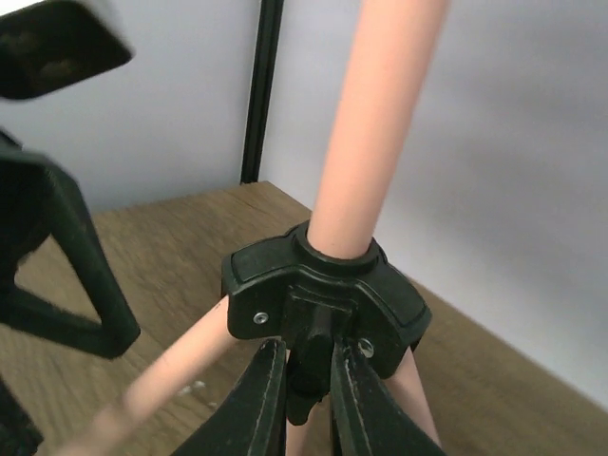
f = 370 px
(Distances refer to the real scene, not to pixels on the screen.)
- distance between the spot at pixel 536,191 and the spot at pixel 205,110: 0.557 m.
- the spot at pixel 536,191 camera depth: 0.434 m.
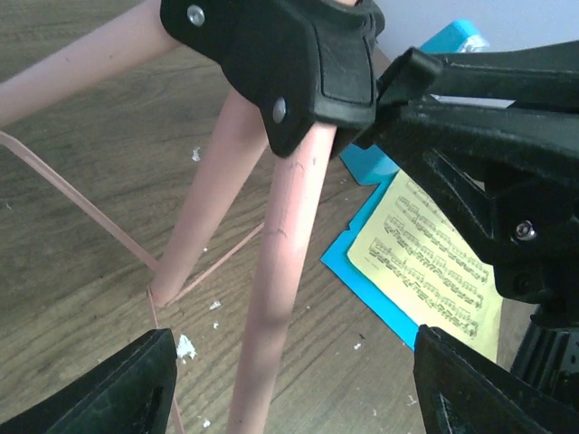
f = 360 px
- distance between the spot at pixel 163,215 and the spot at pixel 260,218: 0.097 m.
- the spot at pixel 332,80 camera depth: 0.076 m.
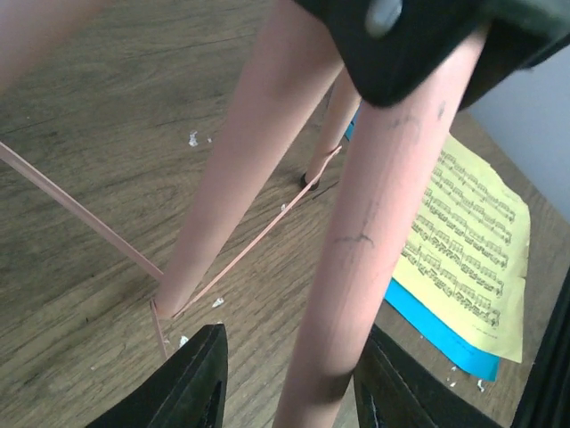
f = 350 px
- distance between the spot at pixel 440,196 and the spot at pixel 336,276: 0.448 m.
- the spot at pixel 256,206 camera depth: 0.340 m.
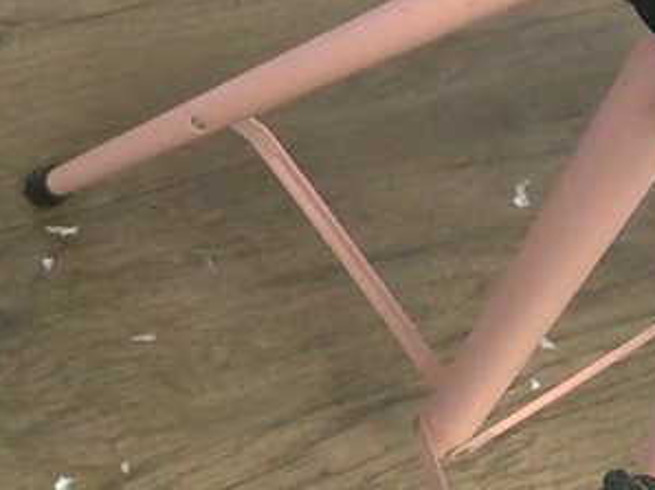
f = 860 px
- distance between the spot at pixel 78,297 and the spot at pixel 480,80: 0.264 m.
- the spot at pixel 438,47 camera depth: 0.519 m.
